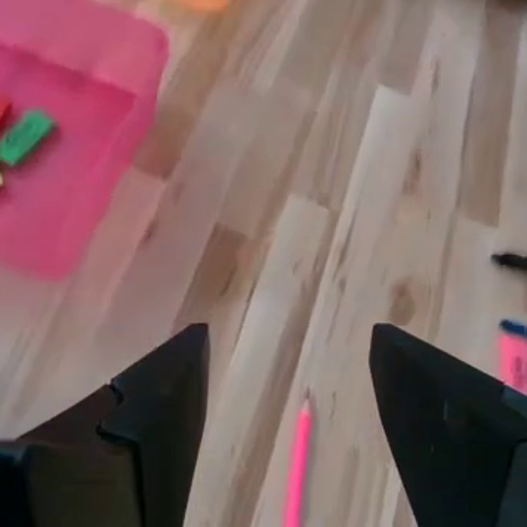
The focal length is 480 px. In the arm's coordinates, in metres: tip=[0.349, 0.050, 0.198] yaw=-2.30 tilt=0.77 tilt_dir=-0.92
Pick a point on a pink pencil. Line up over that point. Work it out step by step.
Pink pencil: pixel (302, 435)
Where the gripper would land: (209, 426)
Offset right in the picture ≈ 0.061 m
Offset up in the picture ≈ -0.005 m
Picture right, in the arm's axes = (cos(yaw), sin(yaw)) = (cos(-2.30), sin(-2.30)) = (-0.666, -0.746)
Picture up, in the arm's axes = (-sin(yaw), cos(yaw)) = (0.746, -0.666)
Move = offset right · picture right + offset up · picture up = 0.061 · (-0.666, -0.746) + (-0.005) · (0.746, -0.666) = (-0.044, -0.042) m
Goal = tip + move = (0.349, 0.050) + (-0.044, -0.042) = (0.305, 0.008) m
Distance to move = √((-0.044)² + (-0.042)²) = 0.061 m
Lined up to begin with (within 0.02 m)? 0.061 ≥ 0.02, so no
